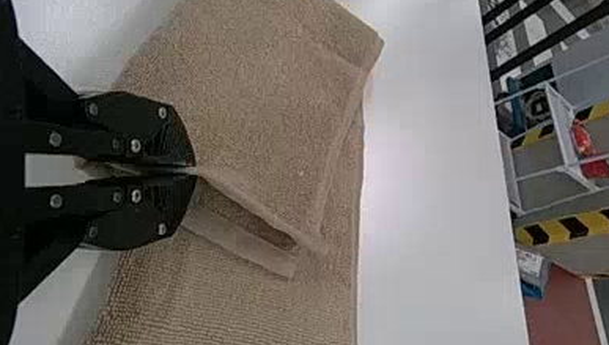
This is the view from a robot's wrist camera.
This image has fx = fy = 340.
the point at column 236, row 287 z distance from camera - 21.2 cm.
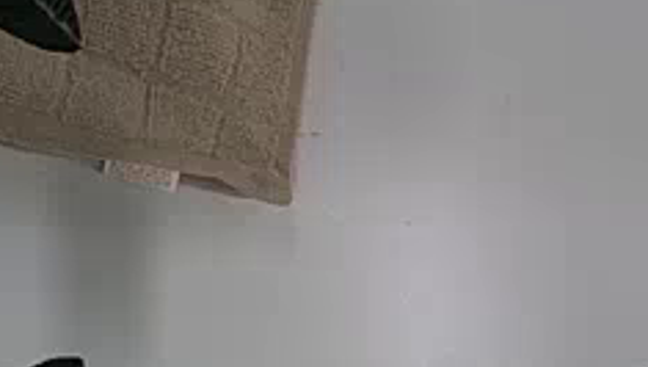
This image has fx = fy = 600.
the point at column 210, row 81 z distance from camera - 23.4 cm.
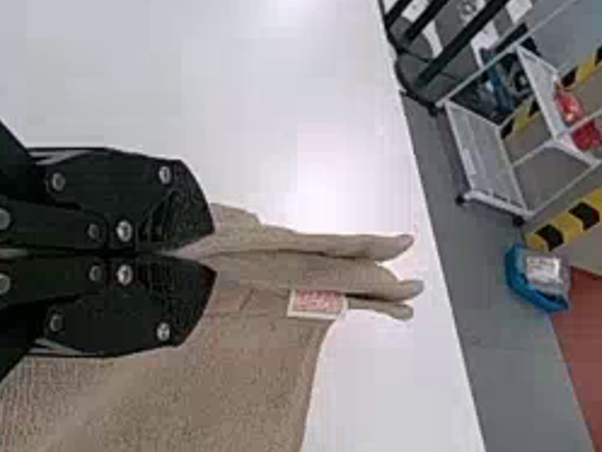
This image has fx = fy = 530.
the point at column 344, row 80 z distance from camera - 63.6 cm.
